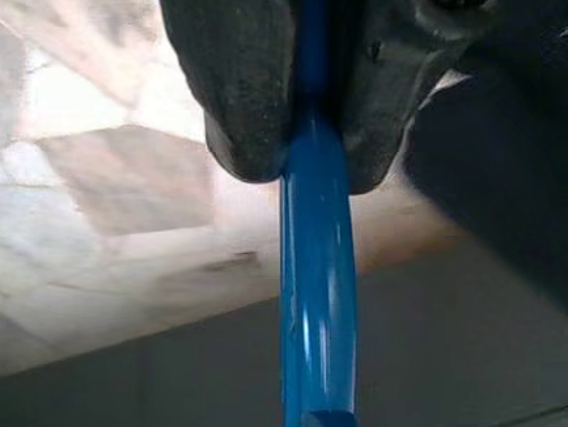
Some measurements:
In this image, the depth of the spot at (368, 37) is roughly 6.1 centimeters.
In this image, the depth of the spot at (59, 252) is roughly 96.2 centimeters.
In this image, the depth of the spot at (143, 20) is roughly 79.2 centimeters.
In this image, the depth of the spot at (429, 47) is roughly 6.0 centimeters.
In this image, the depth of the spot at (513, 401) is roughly 89.9 centimeters.
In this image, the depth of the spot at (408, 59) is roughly 6.1 centimeters.
